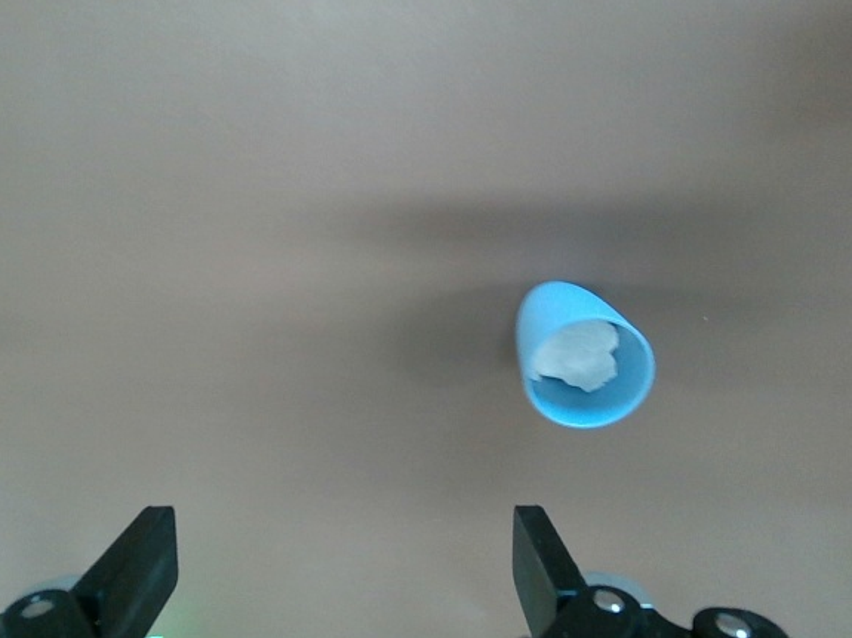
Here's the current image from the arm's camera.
Question: quick check: the light-blue cup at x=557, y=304 left or right of the tool tip
Format: JSON
Answer: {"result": "right"}

Question: how much further forward from the gripper tips to the light-blue cup
Answer in inches. Format: JSON
Answer: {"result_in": 9.0}

